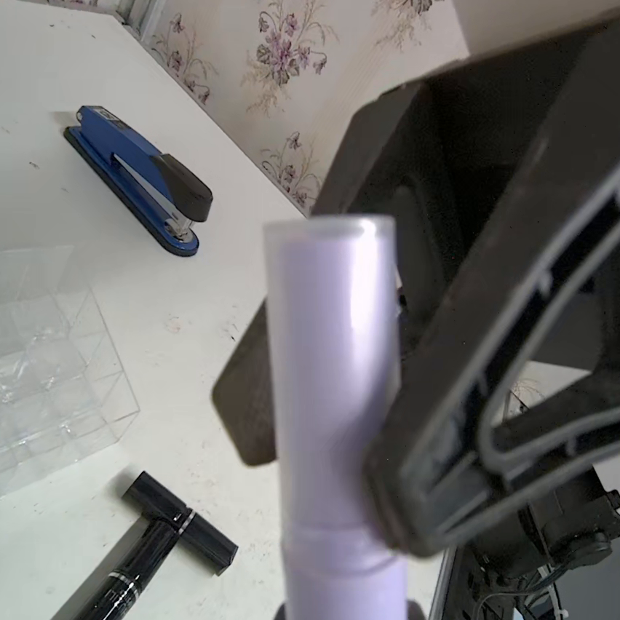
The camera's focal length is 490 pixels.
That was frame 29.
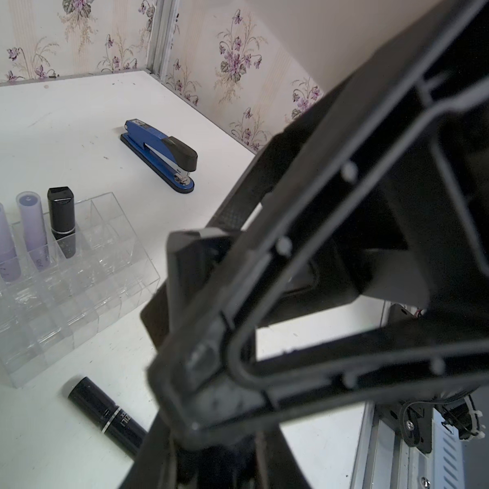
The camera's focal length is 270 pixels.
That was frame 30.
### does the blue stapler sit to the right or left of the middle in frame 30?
Left

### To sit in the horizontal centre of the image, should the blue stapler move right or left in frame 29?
Right

